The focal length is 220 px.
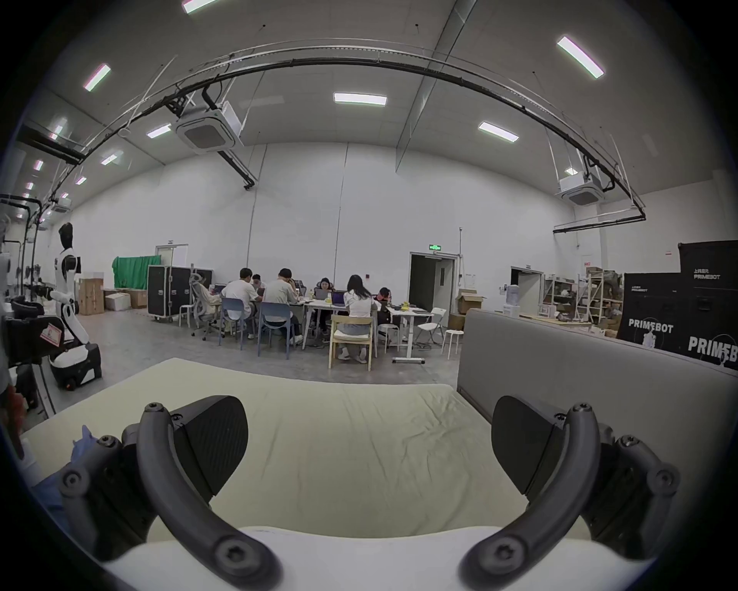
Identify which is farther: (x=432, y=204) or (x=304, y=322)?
(x=432, y=204)

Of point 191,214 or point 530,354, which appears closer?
point 530,354

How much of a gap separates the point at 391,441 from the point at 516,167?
867.2 centimetres

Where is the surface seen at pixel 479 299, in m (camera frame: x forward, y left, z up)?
(5.732, -3.137, -0.113)

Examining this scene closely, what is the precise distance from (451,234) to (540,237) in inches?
166.66

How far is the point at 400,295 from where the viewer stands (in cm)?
618.3

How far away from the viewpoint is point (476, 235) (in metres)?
6.339

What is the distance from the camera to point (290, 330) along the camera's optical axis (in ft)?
10.525

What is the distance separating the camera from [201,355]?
2.432 m

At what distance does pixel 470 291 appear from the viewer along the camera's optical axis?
6.311 m

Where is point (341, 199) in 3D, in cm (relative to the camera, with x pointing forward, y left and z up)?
(587.6, 78.3, 275.2)

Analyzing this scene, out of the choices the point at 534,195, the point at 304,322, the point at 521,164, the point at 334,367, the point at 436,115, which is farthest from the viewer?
the point at 534,195

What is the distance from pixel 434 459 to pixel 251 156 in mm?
8117

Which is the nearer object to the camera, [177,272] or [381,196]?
[177,272]

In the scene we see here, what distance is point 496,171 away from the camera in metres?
6.288

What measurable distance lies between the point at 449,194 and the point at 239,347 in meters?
6.892

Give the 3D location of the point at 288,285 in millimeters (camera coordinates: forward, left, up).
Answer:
(3044, 1166, 154)

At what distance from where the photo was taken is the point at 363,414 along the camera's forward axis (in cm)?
93.5

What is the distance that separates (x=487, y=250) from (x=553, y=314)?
3.323m

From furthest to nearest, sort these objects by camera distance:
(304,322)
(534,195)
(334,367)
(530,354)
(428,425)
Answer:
(534,195) > (304,322) > (334,367) > (428,425) > (530,354)

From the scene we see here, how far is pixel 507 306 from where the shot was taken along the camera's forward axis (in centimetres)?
415.6

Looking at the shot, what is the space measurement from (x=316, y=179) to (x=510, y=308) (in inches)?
240.91

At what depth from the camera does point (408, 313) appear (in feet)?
10.124
